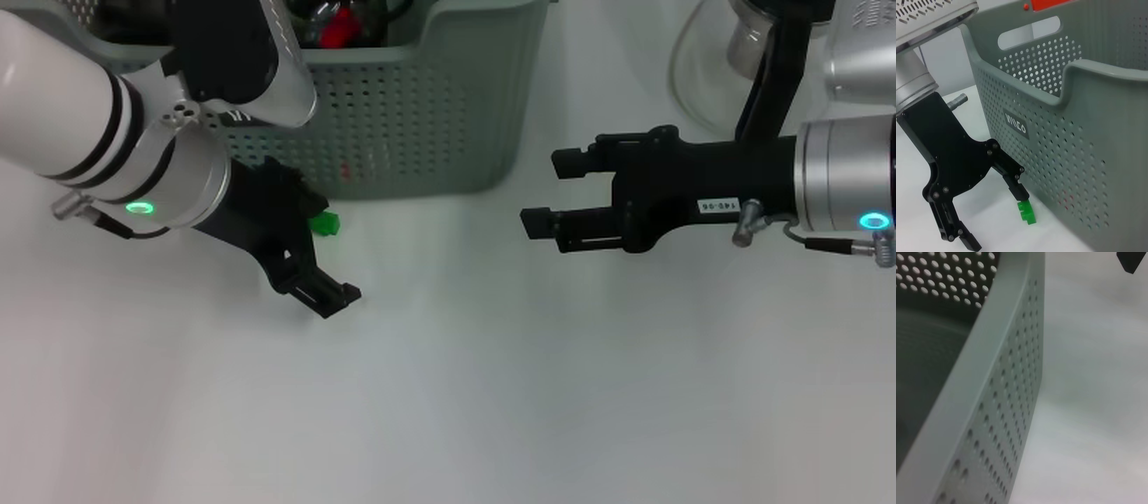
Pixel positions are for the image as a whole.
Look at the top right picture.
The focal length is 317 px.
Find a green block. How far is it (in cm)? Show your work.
Location: (1026, 211)
Opposite edges: (1023, 201), (1030, 224)
Apparent size = sqrt((1030 - 1023)^2 + (224 - 201)^2) = 24 px
True size: about 2.5 cm
Depth = focal length * true size / apparent size = 317 * 2.5 / 24 = 33.0 cm
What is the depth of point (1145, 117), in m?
0.175
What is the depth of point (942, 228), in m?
0.295
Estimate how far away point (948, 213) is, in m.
0.294
